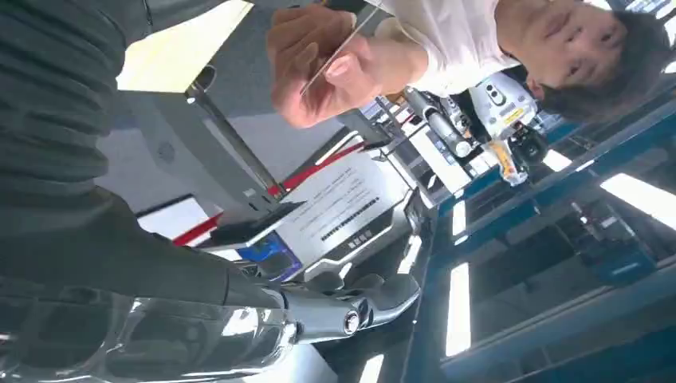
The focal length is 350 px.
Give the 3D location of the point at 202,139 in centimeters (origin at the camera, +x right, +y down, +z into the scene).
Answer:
(-58.3, -23.6, 146.8)

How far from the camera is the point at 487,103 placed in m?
1.866

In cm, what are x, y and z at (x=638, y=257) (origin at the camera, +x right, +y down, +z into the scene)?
(108.0, 22.7, 122.9)

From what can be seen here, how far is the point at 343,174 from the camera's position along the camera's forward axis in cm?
620.1

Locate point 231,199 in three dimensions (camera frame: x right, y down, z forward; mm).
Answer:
(-424, 21, 1363)

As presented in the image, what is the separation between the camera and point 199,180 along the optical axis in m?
1.404

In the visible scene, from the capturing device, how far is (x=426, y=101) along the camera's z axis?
2006mm

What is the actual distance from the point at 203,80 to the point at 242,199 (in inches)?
46.46

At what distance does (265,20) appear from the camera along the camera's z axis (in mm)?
2151

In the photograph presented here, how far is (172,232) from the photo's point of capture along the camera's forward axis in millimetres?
3360

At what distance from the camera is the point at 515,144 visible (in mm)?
1918

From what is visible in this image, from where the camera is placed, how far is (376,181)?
616.2cm

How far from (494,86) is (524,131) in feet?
1.013

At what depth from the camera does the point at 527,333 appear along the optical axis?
1524mm
